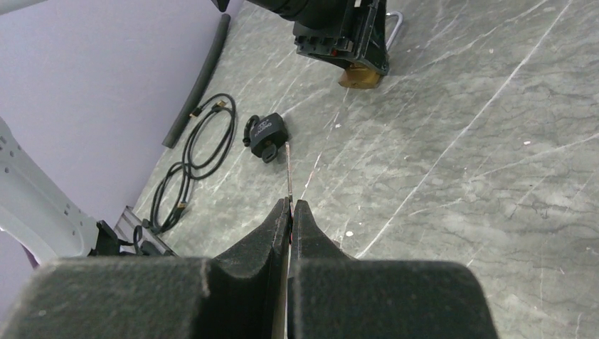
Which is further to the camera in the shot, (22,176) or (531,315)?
(22,176)

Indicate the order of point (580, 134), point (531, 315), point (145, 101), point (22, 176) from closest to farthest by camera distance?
1. point (531, 315)
2. point (580, 134)
3. point (22, 176)
4. point (145, 101)

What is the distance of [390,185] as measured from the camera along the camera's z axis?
0.998 feet

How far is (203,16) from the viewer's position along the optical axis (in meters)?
0.795

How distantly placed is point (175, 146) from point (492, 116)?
637mm

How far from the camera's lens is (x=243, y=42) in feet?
2.315

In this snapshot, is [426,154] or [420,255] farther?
[426,154]

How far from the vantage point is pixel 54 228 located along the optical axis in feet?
1.208

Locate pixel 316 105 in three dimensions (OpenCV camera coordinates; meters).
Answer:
(0.025, -0.090, 0.434)

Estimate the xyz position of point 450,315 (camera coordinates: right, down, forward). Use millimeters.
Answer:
(15, 14, 29)

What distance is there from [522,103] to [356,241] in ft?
0.621

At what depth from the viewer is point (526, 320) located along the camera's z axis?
19.7 centimetres

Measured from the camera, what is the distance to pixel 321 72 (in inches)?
18.13

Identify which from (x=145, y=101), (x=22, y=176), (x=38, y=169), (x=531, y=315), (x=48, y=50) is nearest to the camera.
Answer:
(x=531, y=315)

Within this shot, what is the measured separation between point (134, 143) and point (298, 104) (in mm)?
471

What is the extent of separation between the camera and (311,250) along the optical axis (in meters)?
0.084

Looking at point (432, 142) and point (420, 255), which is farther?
point (432, 142)

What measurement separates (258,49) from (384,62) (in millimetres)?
358

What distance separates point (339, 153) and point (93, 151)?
1.938 feet

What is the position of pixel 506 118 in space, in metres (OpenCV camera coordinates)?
(0.176, -0.044, 0.258)

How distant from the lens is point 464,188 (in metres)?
0.256

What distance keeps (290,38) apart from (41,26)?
48.1 cm

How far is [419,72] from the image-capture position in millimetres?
340
